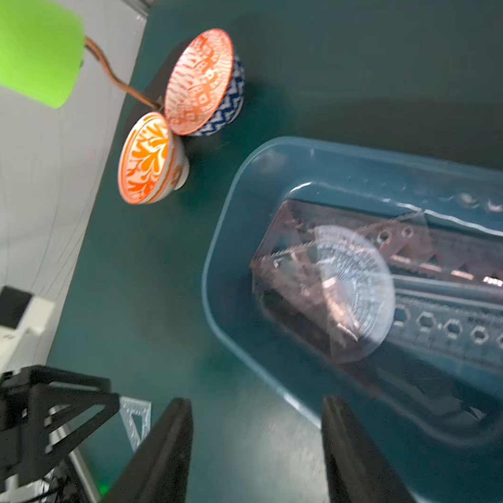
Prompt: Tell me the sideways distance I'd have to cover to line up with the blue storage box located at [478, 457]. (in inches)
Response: right 5.5in

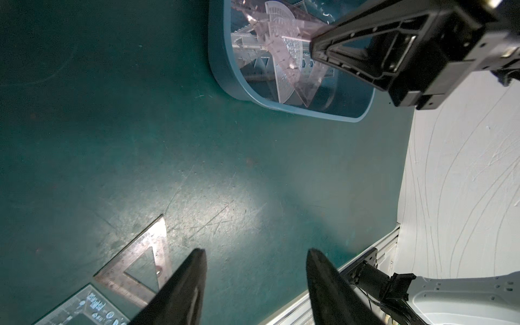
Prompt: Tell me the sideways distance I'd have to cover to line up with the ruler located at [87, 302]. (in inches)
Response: left 5.9in

